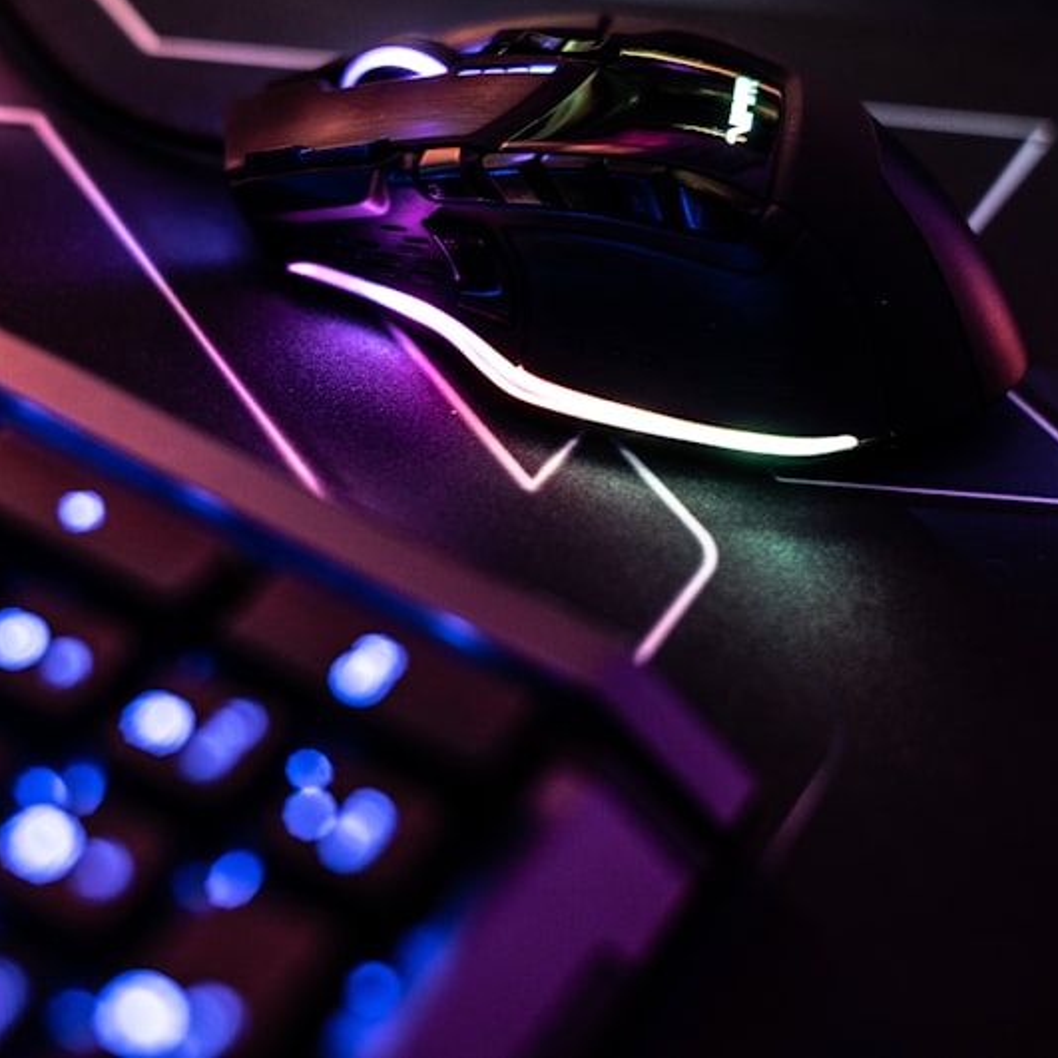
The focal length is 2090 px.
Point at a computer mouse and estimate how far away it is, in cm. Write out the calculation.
Pixel: (636, 230)
Opposite edges: (230, 116), (1019, 343)
Apparent span = √((1019 - 230)² + (343 - 116)²) = 821 px
Actual span ≈ 11.8 cm
Distance from the camera = focal length · actual span / apparent span = 2090 · 11.8 / 821 = 30.0 cm
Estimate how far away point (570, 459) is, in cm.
30.8
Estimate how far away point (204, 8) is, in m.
0.39
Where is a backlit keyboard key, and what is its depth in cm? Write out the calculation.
Pixel: (387, 674)
Opposite edges: (244, 606), (519, 742)
Apparent span = √((519 - 244)² + (742 - 606)²) = 307 px
Actual span ≈ 3.5 cm
Distance from the camera = focal length · actual span / apparent span = 2090 · 3.5 / 307 = 23.8 cm
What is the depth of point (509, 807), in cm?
23.5
